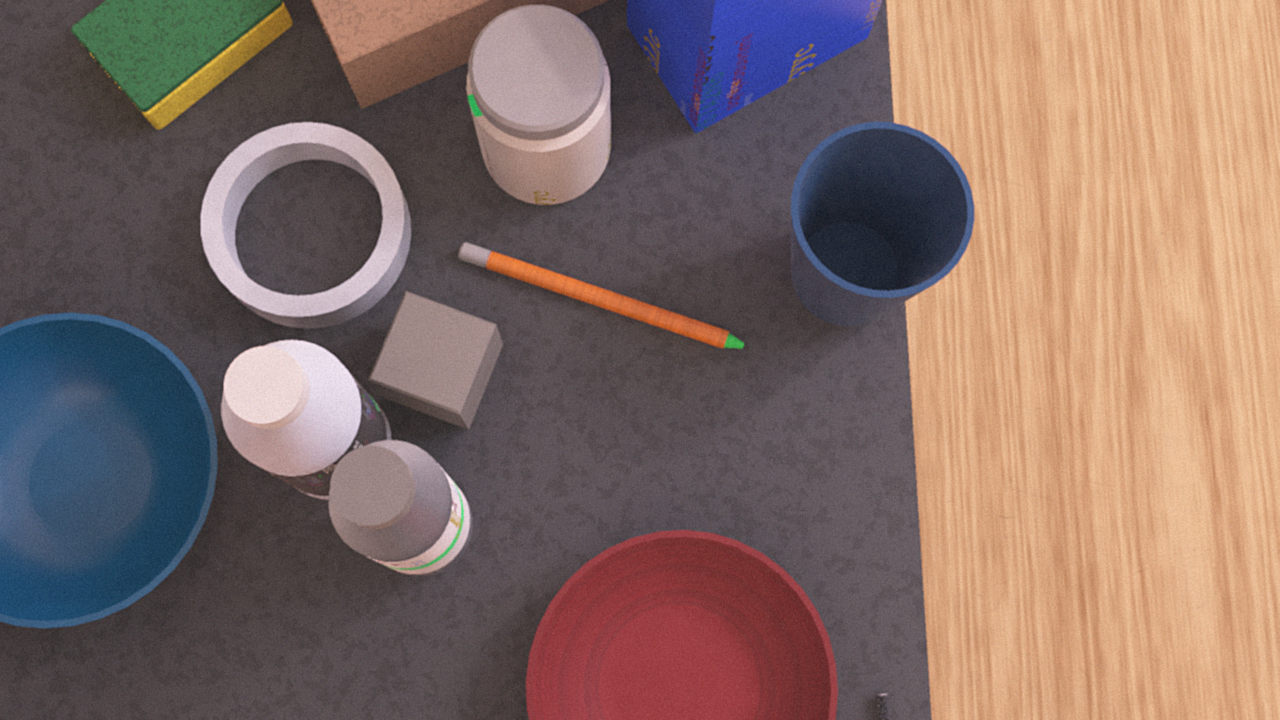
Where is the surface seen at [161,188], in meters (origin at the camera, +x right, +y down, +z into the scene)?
(-0.235, -0.084, 0.728)

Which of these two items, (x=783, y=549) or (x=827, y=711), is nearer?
(x=827, y=711)

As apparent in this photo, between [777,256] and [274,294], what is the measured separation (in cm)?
24.2

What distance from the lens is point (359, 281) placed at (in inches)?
27.36

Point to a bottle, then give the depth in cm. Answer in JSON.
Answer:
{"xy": [298, 413], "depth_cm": 57.0}

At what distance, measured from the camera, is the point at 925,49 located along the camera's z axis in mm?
1541

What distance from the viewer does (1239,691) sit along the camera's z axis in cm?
141.0

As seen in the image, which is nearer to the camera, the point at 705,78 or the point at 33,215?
the point at 705,78

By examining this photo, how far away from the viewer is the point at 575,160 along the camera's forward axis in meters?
0.674

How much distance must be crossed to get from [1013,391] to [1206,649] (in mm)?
305

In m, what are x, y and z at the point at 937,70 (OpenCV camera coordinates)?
(0.309, -0.301, 1.536)

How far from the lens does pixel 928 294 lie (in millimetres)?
1486

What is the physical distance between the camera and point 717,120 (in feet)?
2.418

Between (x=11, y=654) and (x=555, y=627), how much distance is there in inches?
9.94

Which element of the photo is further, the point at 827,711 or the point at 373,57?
the point at 373,57

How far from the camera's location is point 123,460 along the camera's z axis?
0.696 m

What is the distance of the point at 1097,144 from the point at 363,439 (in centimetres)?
109.6

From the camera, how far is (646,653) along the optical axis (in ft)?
2.235
